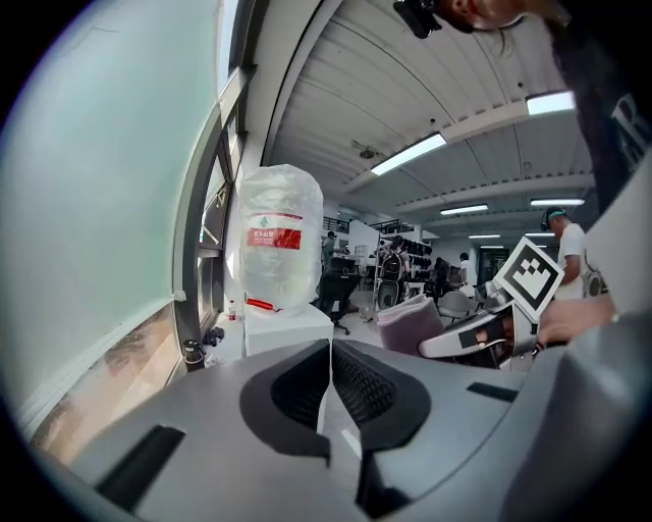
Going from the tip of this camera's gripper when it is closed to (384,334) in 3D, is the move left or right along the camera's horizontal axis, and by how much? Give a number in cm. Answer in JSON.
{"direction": "right", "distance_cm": 6.3}

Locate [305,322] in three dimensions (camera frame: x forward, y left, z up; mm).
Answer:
(474, 75, -191)

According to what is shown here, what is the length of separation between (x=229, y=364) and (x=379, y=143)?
108.84 inches

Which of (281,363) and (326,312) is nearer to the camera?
(281,363)

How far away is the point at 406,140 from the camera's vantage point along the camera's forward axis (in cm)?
174.1

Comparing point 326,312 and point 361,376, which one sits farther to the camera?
point 326,312

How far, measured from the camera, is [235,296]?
1.544m

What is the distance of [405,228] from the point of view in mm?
4553

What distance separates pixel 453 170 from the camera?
2.097 m

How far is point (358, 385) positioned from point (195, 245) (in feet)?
3.104

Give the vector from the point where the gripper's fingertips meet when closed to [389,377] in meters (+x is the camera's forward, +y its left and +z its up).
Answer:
(-0.051, -0.020, 0.001)

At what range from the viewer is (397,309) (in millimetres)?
189

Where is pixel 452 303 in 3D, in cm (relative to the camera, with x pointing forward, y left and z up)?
(172.9, -168.8, -54.5)

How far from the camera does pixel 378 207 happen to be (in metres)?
3.935

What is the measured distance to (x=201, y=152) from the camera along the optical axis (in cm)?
61.7

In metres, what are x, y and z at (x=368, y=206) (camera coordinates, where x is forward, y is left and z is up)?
(3.843, -1.045, 1.492)

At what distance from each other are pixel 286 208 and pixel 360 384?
0.434m

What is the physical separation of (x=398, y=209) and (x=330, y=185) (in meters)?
2.085

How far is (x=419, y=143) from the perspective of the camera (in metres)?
1.387

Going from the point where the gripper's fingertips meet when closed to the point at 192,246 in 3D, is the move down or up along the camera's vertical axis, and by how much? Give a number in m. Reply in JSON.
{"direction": "up", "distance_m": 0.143}

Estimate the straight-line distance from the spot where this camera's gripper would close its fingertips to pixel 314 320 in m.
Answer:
0.416

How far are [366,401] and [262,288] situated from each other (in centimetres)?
42.2

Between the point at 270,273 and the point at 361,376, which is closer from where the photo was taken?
the point at 361,376

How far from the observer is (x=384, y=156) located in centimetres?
221.0

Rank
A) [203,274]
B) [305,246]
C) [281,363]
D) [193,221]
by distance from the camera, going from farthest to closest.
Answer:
1. [203,274]
2. [193,221]
3. [305,246]
4. [281,363]

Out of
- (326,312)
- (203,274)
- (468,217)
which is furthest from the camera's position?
(468,217)

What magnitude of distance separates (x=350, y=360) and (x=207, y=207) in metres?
1.922
